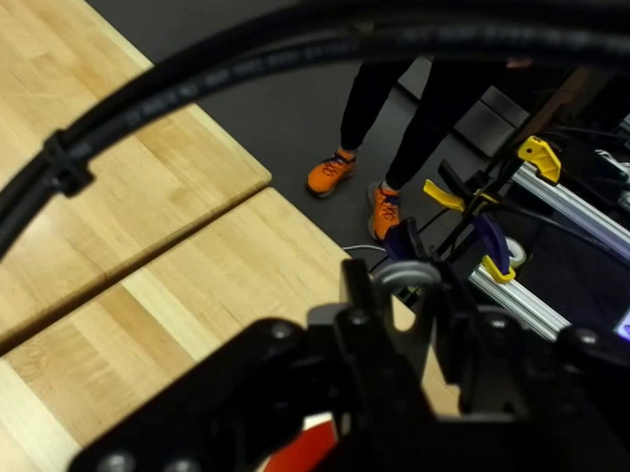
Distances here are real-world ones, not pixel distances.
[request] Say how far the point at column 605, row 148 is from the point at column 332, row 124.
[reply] About 1471 mm.
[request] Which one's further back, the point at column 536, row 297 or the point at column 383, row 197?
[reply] The point at column 383, row 197.
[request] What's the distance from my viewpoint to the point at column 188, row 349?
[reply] About 436 mm.
